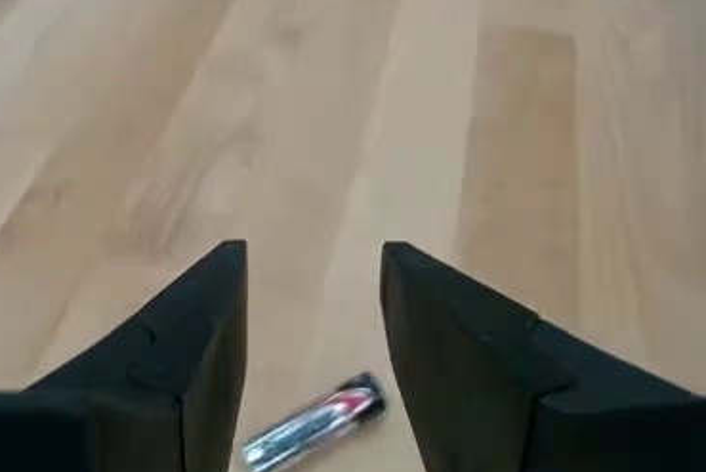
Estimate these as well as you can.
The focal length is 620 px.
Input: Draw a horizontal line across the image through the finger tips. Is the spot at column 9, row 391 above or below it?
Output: below
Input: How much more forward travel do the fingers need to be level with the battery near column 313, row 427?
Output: ~6.5 cm
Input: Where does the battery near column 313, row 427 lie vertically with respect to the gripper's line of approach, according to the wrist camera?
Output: down by 9.6 cm
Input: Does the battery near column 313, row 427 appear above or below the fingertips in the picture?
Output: below
